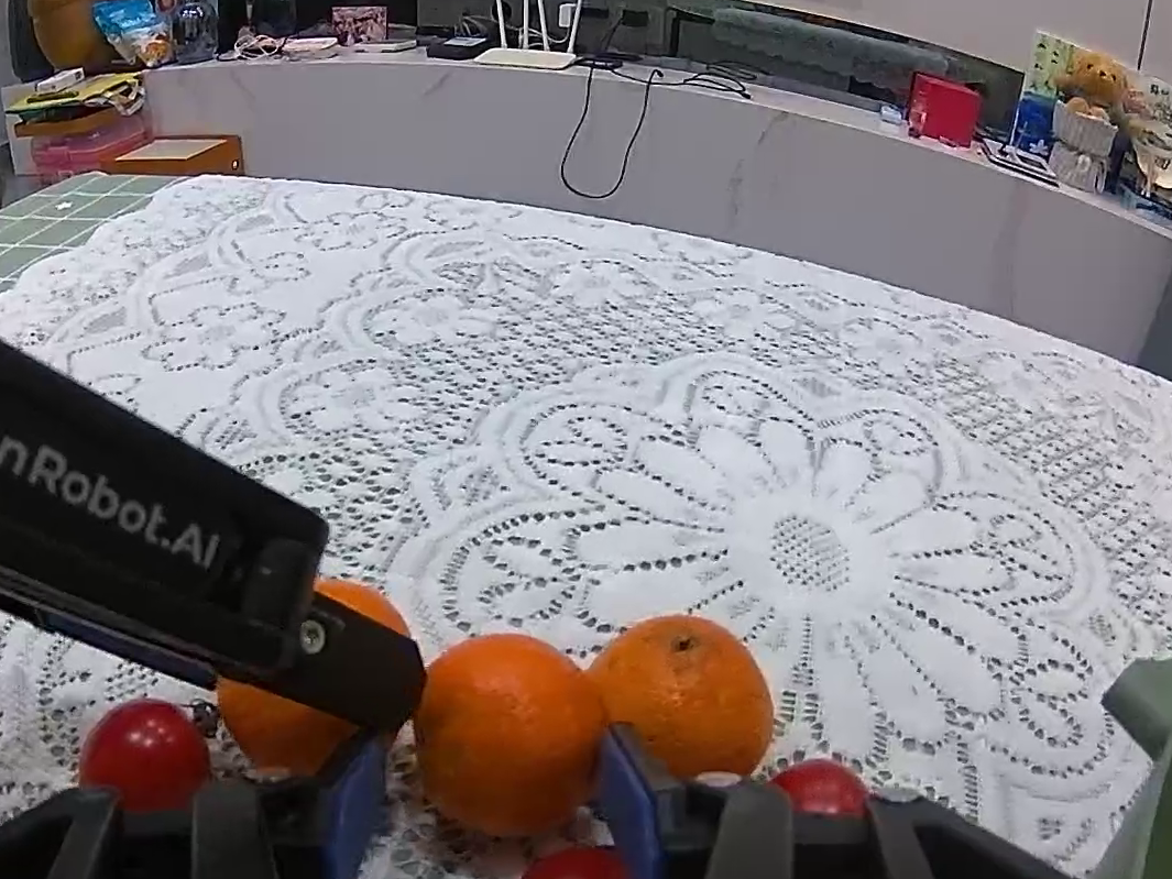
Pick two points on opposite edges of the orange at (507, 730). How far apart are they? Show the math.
Actual size ≈ 4.1 cm
Endpoints: (487, 832), (526, 636)
Size in the image = √((526 - 487)² + (832 - 636)²) = 200 px
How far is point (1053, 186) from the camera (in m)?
1.203
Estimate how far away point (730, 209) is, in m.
1.504
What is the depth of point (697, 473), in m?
0.287
